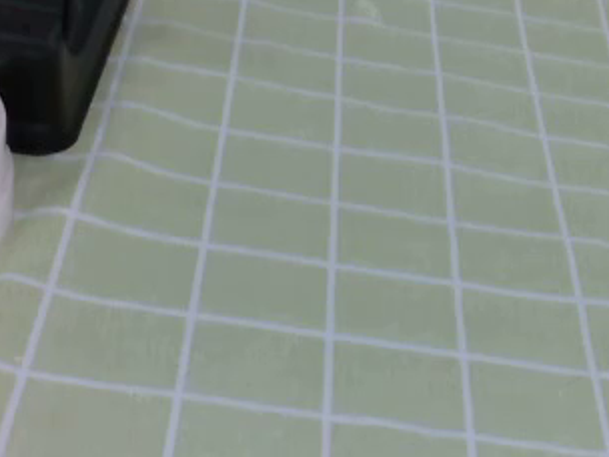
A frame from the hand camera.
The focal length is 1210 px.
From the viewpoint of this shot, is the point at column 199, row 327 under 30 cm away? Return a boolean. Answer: false
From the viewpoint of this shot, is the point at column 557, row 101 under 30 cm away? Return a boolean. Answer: false
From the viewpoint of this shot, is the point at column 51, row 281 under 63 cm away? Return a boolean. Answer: true
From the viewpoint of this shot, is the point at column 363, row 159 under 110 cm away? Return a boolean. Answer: true
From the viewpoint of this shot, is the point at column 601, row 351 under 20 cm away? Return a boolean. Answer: false
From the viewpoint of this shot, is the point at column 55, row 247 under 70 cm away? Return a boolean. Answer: true
